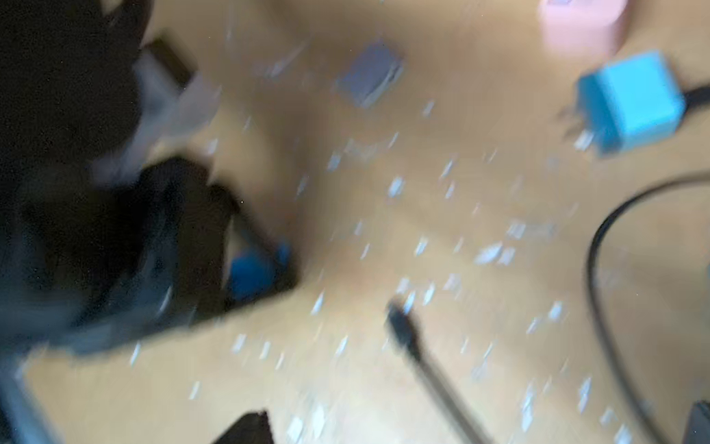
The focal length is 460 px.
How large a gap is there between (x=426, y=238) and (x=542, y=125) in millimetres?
93

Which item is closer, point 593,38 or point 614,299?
point 614,299

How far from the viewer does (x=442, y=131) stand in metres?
0.283

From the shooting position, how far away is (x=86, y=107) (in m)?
0.104

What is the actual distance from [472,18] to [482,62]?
0.036m

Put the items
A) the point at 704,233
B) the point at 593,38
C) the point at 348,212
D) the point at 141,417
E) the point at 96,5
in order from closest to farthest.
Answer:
the point at 96,5 < the point at 704,233 < the point at 593,38 < the point at 348,212 < the point at 141,417

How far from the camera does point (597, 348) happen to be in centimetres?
21.0

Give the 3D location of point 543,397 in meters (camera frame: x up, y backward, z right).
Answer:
(-0.080, -0.217, 0.092)

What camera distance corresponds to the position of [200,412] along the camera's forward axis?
307mm

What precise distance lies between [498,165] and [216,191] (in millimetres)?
148

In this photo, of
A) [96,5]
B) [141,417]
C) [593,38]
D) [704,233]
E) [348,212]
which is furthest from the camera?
[141,417]

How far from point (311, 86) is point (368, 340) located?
175 millimetres

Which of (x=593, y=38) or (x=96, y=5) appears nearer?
(x=96, y=5)

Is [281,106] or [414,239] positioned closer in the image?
[414,239]

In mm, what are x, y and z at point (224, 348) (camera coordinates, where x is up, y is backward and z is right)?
(-69, -312, -73)

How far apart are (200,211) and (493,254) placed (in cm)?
14.3

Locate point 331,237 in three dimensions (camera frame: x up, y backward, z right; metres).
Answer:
(-0.008, -0.299, -0.011)

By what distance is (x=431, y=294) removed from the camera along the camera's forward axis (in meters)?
0.258

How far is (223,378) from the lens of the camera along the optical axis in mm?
306

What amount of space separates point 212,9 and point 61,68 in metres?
0.355

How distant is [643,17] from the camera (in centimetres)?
23.9

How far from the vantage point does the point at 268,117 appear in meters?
0.353

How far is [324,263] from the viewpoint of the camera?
0.296m
